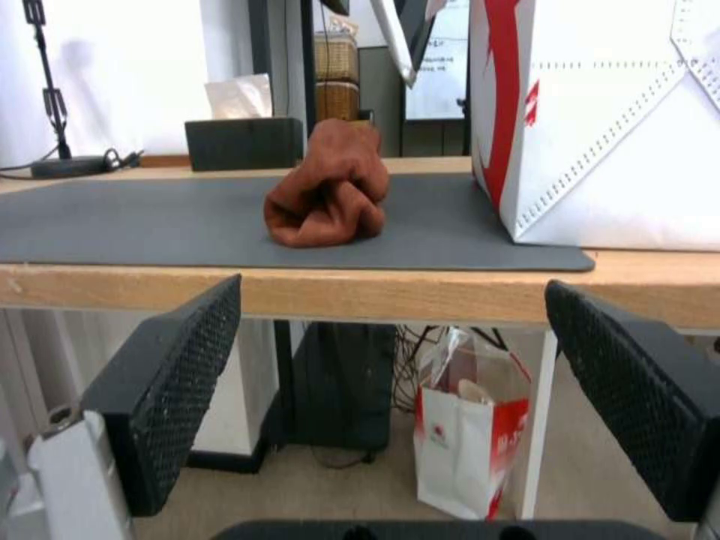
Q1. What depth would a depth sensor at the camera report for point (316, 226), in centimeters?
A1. Approximately 29.6 centimeters.

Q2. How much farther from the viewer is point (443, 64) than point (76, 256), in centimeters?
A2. Approximately 197.2 centimeters.

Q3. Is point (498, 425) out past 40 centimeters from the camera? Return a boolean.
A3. True

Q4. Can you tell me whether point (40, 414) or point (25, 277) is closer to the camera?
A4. Point (25, 277).

